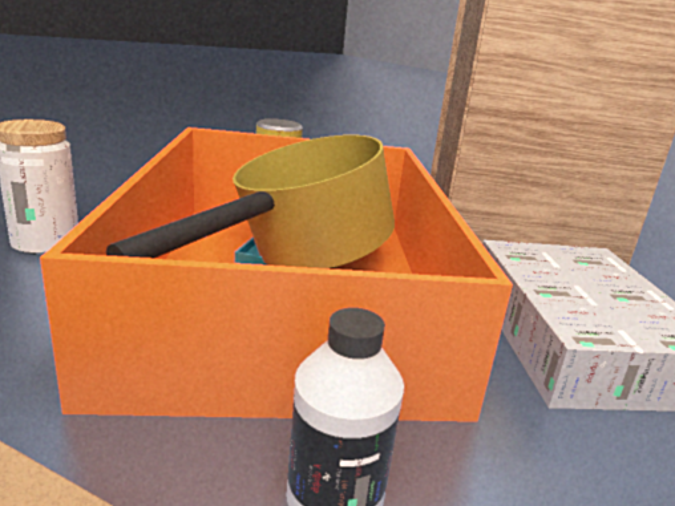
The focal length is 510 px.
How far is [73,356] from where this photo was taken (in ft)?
1.143

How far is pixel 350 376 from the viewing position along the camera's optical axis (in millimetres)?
265

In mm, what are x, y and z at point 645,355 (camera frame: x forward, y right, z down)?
(393, 245, 81)

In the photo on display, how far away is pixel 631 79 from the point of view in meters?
0.564

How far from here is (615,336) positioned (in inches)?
16.08

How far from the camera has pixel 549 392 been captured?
1.349 feet

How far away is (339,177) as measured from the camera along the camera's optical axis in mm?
495

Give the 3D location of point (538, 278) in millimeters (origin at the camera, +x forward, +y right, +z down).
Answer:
(497, 202, 25)

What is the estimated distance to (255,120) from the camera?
1387 mm

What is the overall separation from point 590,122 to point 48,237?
2.065ft

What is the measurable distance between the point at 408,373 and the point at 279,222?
0.723 ft

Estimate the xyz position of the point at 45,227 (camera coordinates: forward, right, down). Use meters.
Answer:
(0.560, -0.309, -0.028)

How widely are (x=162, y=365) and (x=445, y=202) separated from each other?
29.4 cm

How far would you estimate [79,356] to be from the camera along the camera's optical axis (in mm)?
348

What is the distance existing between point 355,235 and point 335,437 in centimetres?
28.6

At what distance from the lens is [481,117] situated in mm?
598

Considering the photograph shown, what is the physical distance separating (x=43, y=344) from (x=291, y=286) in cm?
24.0
